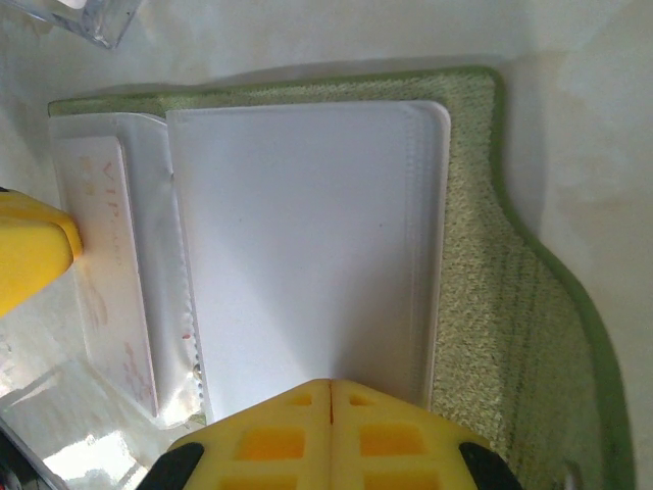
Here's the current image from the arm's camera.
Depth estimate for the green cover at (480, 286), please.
Approximately 72 millimeters
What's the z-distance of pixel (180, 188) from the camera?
Approximately 105 millimeters
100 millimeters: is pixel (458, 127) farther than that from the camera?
No
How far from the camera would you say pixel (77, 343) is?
Approximately 192 millimeters
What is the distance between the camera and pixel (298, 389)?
Approximately 84 millimeters
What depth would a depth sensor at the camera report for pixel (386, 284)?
Approximately 80 millimeters
